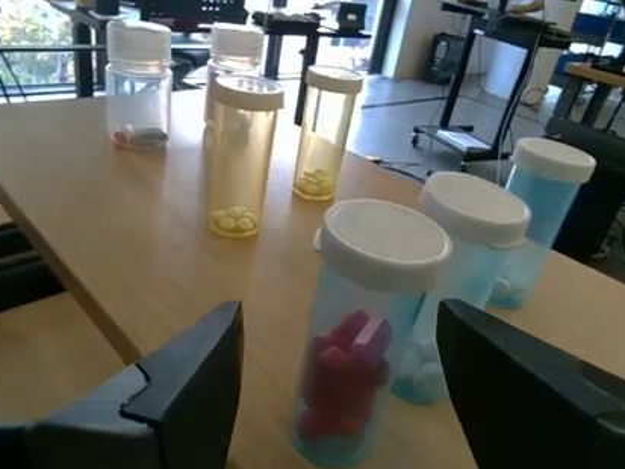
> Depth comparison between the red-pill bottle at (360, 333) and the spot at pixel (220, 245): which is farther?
spot at pixel (220, 245)
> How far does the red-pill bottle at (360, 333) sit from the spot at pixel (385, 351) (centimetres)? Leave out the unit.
0.8
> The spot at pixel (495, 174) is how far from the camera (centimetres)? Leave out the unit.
325.1
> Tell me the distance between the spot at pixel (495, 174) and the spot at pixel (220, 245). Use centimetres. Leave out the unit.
332.2
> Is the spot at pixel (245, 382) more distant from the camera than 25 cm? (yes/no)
No
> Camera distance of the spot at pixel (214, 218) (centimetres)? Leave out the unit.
20.4
